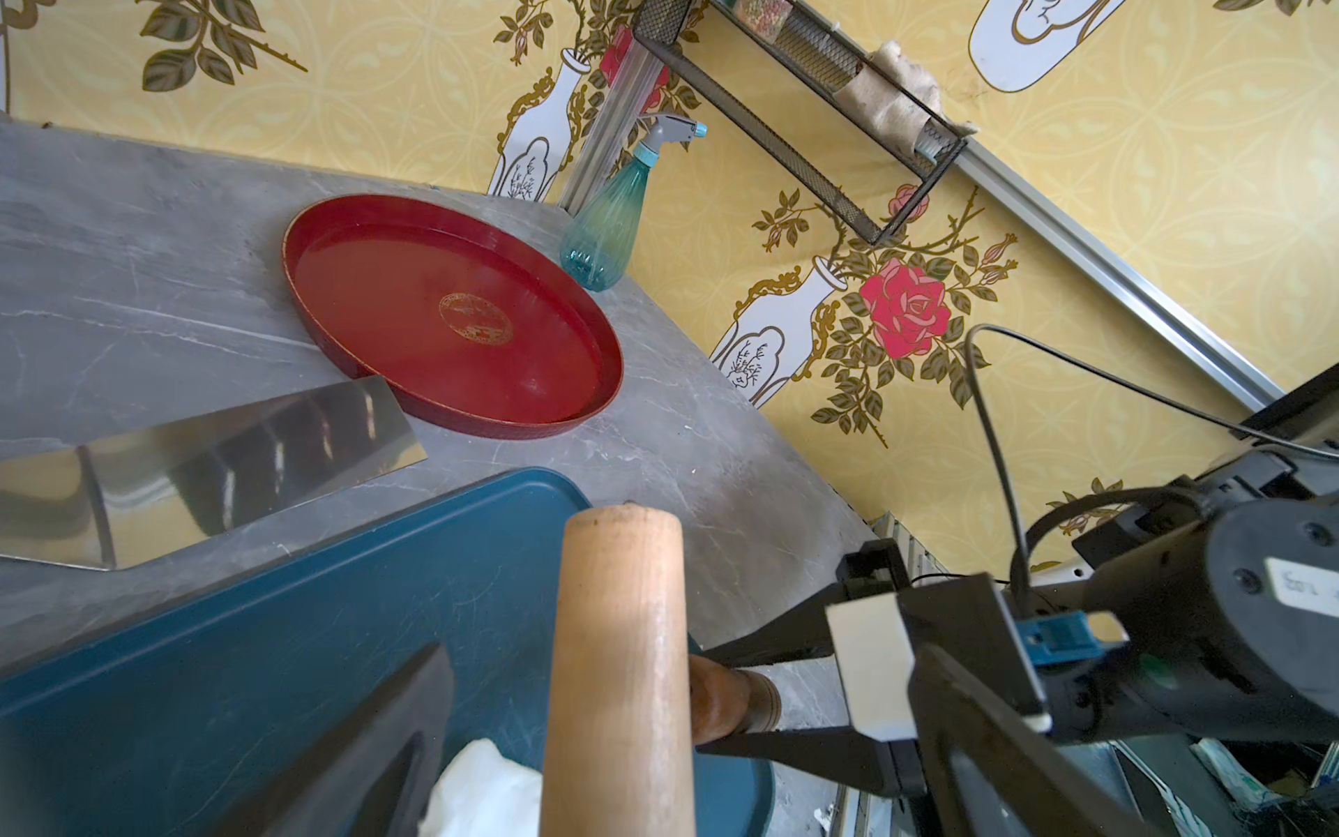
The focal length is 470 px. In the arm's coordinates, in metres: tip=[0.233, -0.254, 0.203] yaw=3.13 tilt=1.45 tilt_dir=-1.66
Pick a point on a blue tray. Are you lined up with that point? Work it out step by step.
Blue tray: at (150, 725)
Where the gripper would land if it went straight down: (566, 758)
Offset right in the image ≈ -0.112 m
Offset up in the image ≈ 0.033 m
Image right, in the arm's axes = (cos(yaw), sin(yaw)) = (cos(3.13), sin(3.13)) = (-1.000, 0.012)
Image up, in the arm's axes = (-sin(yaw), cos(yaw)) = (-0.012, -1.000)
Move = offset right × image right + offset up × image up = -0.112 × (-1.000, 0.012) + 0.033 × (-0.012, -1.000) = (0.112, -0.034) m
Target = tip + move = (0.233, -0.254) + (0.112, -0.034) = (0.345, -0.288) m
Length of the move = √(0.112² + (-0.034)²) = 0.117 m
Lined up (within 0.02 m)? 0.117 ≥ 0.02, so no
